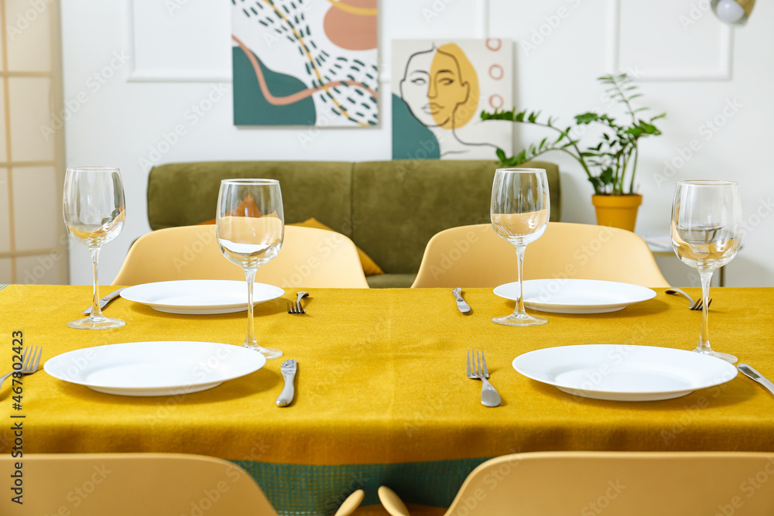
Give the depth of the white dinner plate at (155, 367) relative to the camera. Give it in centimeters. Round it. approximately 123 cm
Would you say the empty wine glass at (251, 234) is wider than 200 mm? no
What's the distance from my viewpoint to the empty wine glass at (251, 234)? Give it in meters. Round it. approximately 1.25 m
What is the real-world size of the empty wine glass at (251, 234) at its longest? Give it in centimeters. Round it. approximately 20 cm
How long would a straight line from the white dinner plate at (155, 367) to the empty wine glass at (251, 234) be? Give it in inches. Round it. approximately 7 in
